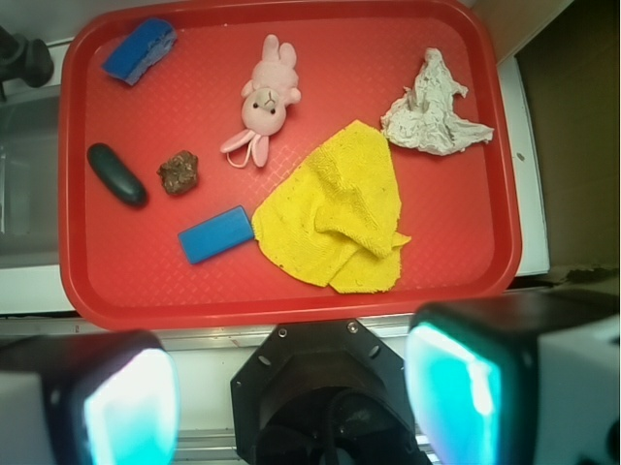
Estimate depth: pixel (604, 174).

23.2 cm

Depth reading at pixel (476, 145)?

30.0 cm

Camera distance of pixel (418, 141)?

29.0 cm

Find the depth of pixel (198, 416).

28.8 cm

